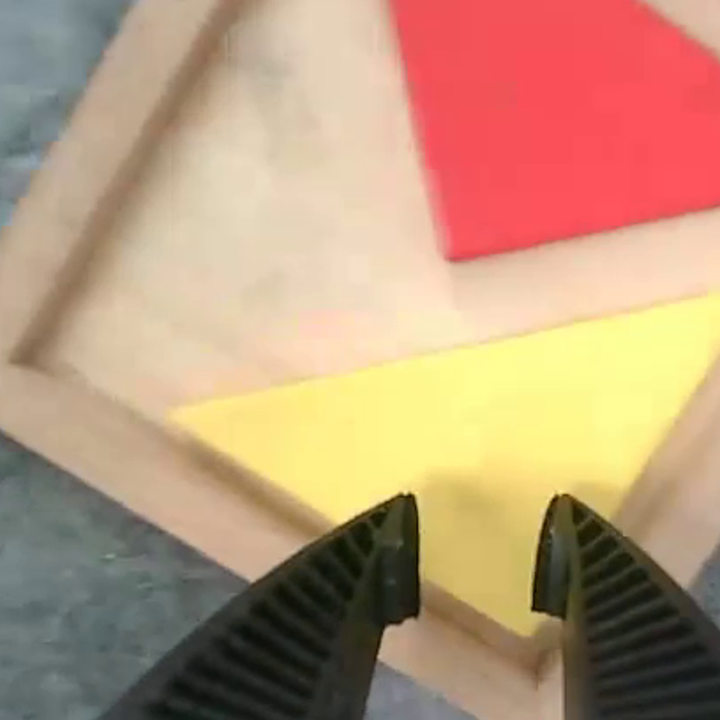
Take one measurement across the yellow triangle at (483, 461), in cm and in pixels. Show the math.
Actual size ~ 5.2 cm
Endpoints: (460, 348), (520, 637)
Apparent size = sqrt((520 - 460)**2 + (637 - 348)**2) = 295 px
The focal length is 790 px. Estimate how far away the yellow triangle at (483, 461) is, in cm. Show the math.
Depth = focal length * actual size / apparent size = 790 * 5.2 / 295 = 13.9 cm
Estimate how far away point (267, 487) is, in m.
0.138
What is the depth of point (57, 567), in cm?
14.0
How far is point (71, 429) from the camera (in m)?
0.135
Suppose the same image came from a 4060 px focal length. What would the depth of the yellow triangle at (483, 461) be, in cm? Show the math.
Depth = focal length * actual size / apparent size = 4060 * 5.2 / 295 = 71.6 cm
